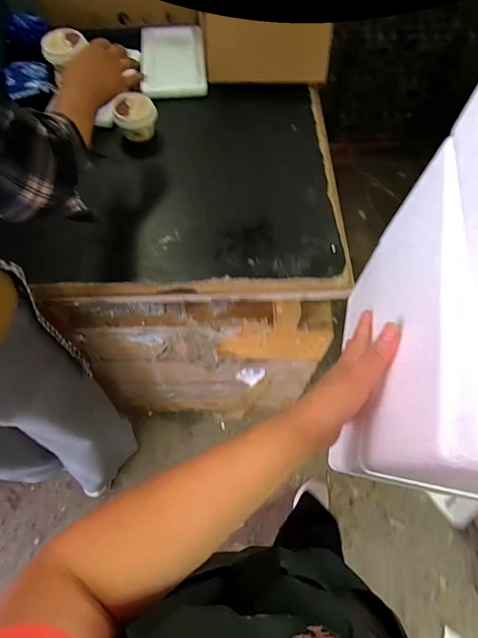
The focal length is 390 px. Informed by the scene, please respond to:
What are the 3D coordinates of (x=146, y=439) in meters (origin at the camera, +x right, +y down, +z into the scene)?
(-0.321, 0.414, 1.361)

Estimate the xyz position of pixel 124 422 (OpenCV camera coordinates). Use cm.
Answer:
(-37.2, 33.8, 128.6)

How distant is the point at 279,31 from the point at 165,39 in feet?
0.92

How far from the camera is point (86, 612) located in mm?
257

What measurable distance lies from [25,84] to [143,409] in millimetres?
963

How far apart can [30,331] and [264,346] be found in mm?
445

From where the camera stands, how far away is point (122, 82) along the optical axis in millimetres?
674

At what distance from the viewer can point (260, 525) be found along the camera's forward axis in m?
1.25

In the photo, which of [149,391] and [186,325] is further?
[149,391]

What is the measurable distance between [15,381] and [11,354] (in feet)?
0.18

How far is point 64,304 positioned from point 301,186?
510 millimetres

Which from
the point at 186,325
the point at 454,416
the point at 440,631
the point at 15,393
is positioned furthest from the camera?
the point at 440,631

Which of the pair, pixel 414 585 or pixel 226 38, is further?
pixel 414 585

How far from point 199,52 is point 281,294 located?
647 mm

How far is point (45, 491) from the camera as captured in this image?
129.4 cm

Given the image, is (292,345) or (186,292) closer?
(186,292)

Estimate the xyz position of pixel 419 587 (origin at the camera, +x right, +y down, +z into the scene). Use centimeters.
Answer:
(53.6, 79.9, 117.3)

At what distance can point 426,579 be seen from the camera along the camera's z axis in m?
1.18

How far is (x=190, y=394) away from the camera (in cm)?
115.5

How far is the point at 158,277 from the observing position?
29.05 inches

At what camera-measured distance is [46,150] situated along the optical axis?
0.46 metres

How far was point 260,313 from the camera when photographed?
0.79 meters

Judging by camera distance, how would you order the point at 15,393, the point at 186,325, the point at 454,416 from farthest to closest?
the point at 186,325 > the point at 15,393 > the point at 454,416
